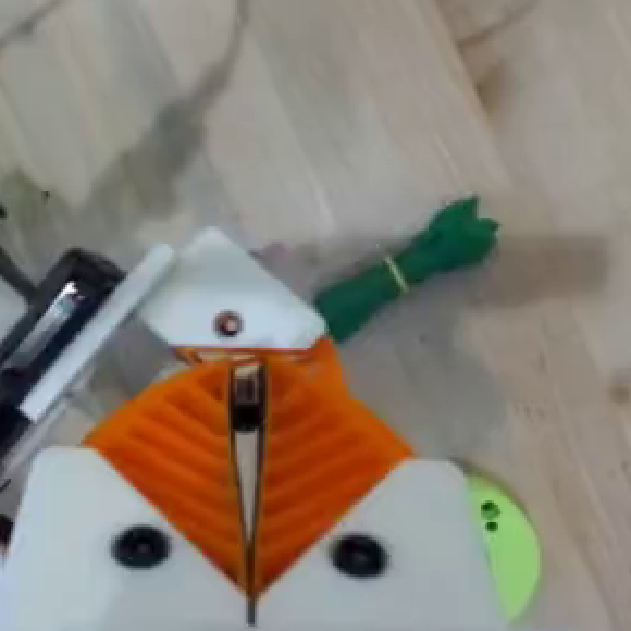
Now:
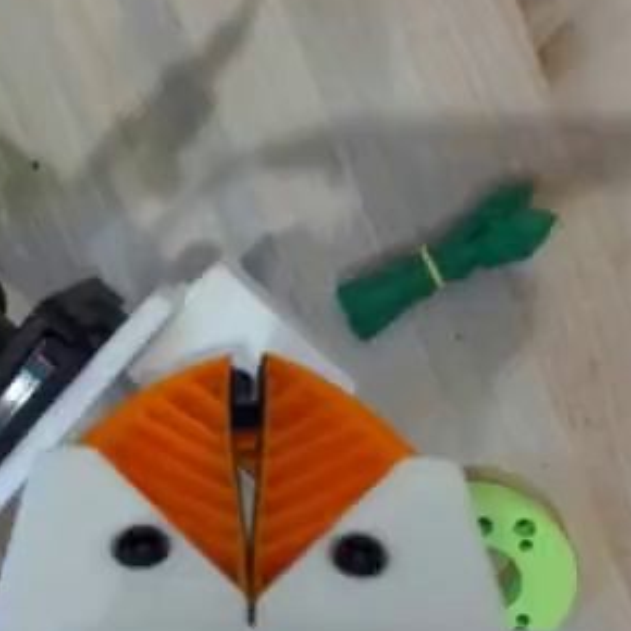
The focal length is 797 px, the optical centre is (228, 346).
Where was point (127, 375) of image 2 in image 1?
[136, 316]
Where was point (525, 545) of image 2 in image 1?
[491, 526]
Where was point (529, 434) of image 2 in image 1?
[489, 425]
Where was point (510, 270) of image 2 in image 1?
[463, 276]
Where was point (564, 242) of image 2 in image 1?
[509, 251]
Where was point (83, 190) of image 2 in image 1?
[88, 215]
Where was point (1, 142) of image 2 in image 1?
[16, 175]
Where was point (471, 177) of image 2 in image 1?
[425, 196]
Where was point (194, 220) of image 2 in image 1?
[185, 239]
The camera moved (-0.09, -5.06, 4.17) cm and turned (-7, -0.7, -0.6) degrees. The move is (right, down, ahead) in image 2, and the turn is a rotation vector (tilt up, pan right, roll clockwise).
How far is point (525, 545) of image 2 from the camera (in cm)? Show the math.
In image 1: (491, 526)
Lens distortion: small
Corrected for the turn = (491, 526) rotated by (7, 0.7, 0.6) degrees = (495, 429)
Shift in y = 429 − 545 = -116 px
Pixels from centre = 429 − 346 = 83 px
Depth = (focal length × move down − pixels from centre × move ahead) ÷ shift = (797 × (-5.06) − 83 × 4.17) ÷ (-116) = (-4032.82 − 346.11) ÷ (-116) = -4378.93 ÷ (-116) = 37.7 cm
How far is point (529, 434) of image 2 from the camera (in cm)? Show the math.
In image 1: (489, 425)
Lens distortion: small
Corrected for the turn = (489, 425) rotated by (7, 0.7, 0.6) degrees = (498, 330)
Shift in y = 330 − 434 = -104 px
Pixels from centre = 330 − 346 = -16 px
Depth = (focal length × move down − pixels from centre × move ahead) ÷ shift = (797 × (-5.06) − (-16) × 4.17) ÷ (-104) = (-4032.82 − (-66.72)) ÷ (-104) = -3966.1 ÷ (-104) = 38.1 cm
